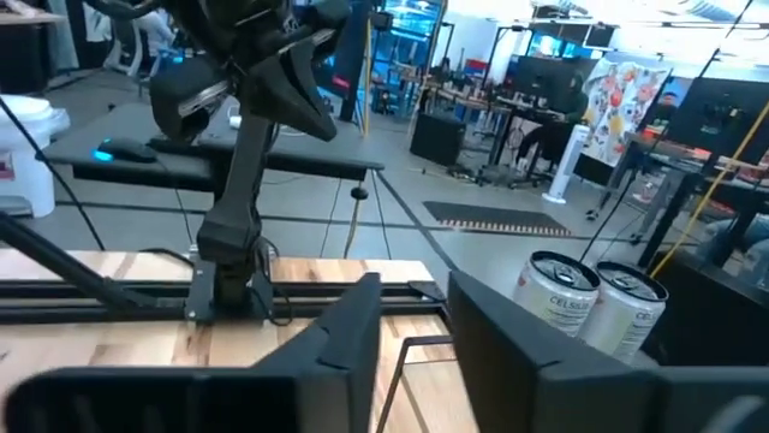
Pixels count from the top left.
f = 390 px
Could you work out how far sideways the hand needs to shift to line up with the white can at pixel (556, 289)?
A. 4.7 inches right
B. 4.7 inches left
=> A
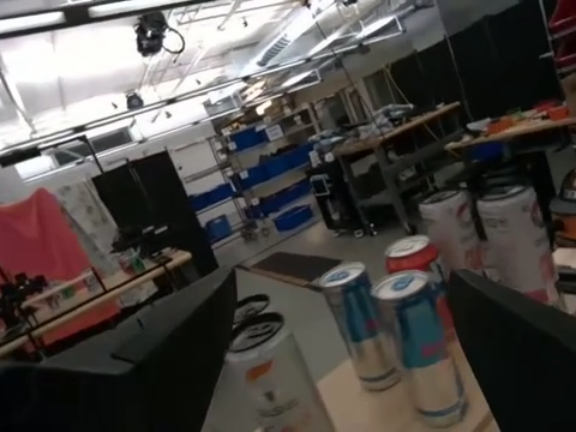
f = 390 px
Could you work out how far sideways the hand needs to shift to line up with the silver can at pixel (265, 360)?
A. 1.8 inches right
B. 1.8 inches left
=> B
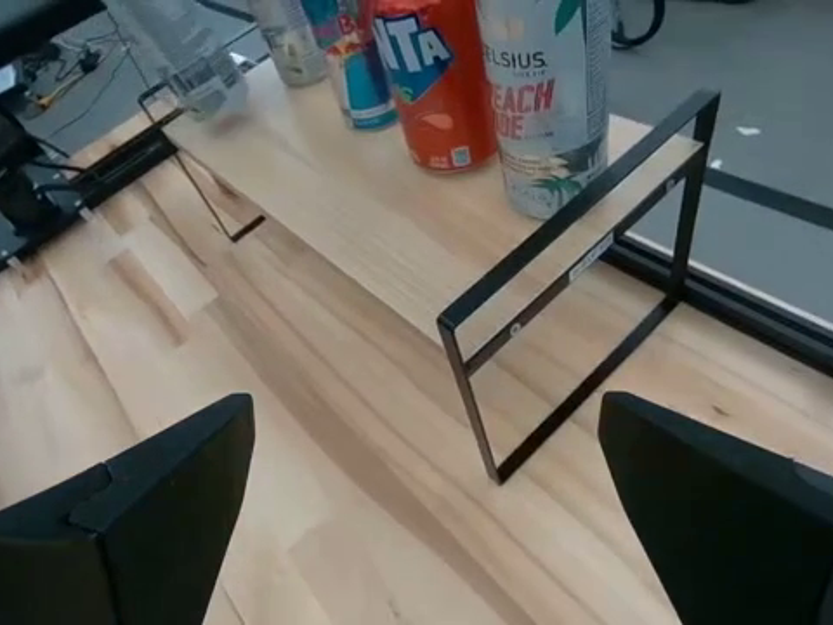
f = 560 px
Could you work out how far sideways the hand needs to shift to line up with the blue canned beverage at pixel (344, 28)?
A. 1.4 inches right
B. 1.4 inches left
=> B
